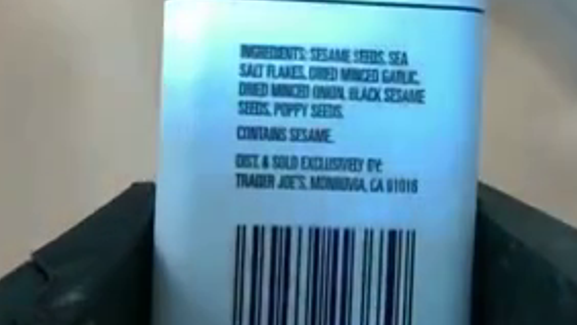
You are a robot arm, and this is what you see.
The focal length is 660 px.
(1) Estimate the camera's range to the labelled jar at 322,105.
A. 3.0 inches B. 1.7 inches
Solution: A
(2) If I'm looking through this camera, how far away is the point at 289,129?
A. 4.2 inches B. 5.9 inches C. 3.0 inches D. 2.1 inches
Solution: C
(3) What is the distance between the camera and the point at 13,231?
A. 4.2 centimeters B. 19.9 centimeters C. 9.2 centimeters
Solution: B
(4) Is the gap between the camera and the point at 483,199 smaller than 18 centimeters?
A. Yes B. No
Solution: A
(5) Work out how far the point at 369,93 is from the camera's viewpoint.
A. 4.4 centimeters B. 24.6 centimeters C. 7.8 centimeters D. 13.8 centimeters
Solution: C
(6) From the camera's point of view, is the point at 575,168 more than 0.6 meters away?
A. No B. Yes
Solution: A
